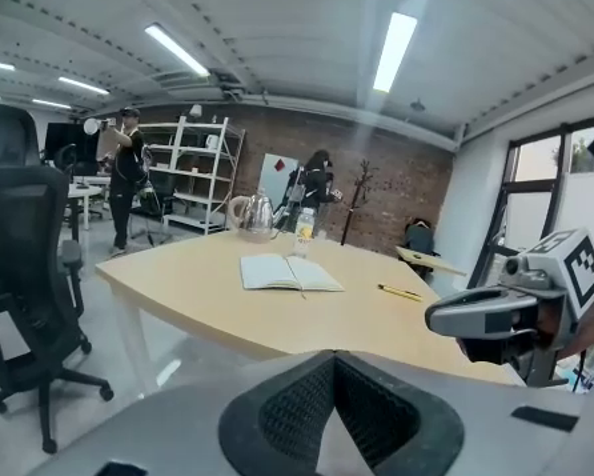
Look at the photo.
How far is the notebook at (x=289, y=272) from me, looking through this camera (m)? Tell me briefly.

The notebook at (x=289, y=272) sits 0.57 m from the camera.

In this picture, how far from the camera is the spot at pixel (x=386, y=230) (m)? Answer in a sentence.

The distance between the lens and the spot at pixel (x=386, y=230) is 3.23 m.

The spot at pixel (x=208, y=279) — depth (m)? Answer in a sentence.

From where the picture was taken, the spot at pixel (x=208, y=279) is about 0.47 m away.

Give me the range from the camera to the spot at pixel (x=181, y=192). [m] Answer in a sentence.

Judging by eye, the spot at pixel (x=181, y=192) is 3.74 m from the camera.

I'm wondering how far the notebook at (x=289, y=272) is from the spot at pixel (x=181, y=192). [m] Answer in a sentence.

The distance separating the spot at pixel (x=181, y=192) and the notebook at (x=289, y=272) is roughly 4.01 m.

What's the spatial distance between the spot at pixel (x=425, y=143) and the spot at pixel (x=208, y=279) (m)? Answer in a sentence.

The estimated distance from the spot at pixel (x=208, y=279) to the spot at pixel (x=425, y=143) is 3.77 m.

